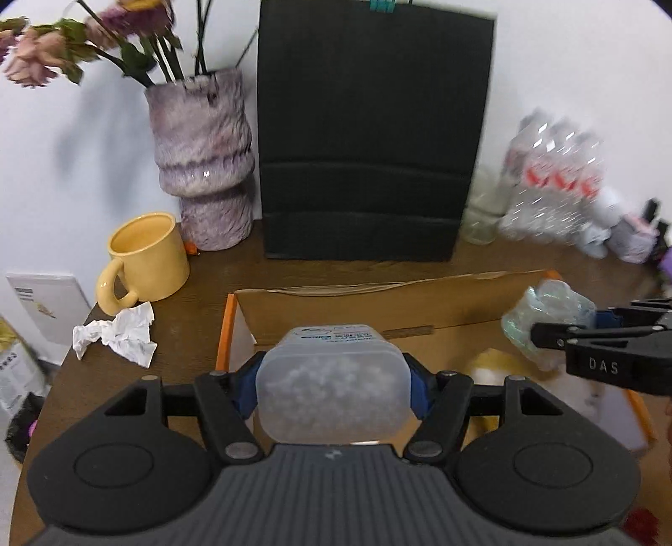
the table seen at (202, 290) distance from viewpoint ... 36.5 centimeters
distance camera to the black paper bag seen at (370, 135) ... 32.0 centimeters
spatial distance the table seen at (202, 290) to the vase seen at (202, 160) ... 15.8 centimeters
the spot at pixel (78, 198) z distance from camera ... 47.3 centimeters
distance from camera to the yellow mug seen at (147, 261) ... 31.1 centimeters
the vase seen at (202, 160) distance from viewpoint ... 32.5 centimeters
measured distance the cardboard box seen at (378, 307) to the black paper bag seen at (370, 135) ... 18.8 centimeters
